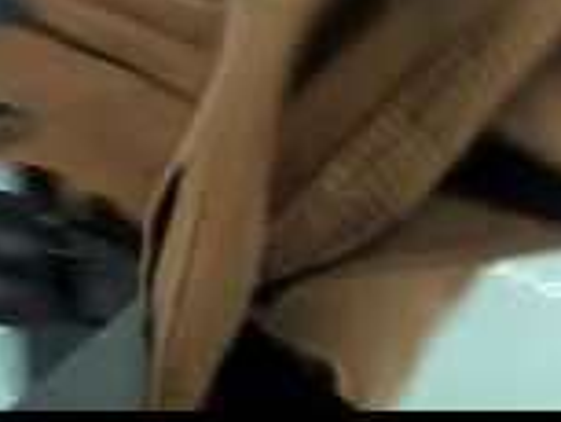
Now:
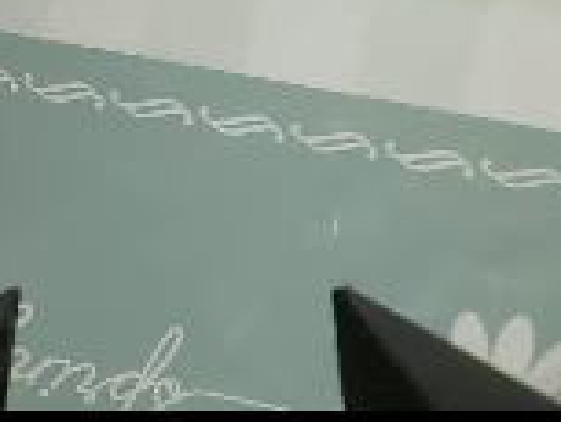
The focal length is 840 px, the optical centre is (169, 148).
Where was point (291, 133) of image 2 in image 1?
out of view
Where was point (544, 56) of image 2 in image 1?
out of view
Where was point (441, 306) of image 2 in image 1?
out of view
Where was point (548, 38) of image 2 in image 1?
out of view
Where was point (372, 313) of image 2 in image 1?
on the gripper
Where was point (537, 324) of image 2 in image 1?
out of view
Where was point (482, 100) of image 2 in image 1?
out of view
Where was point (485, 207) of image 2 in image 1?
out of view
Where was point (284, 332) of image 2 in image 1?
out of view
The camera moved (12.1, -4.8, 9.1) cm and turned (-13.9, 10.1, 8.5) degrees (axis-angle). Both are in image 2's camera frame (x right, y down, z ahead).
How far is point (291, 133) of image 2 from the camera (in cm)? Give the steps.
Match in image 1: out of view, so can't triangulate
Estimated depth ~ 33.2 cm
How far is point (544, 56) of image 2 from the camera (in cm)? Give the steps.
Match in image 1: out of view, so can't triangulate
Estimated depth ~ 30.9 cm
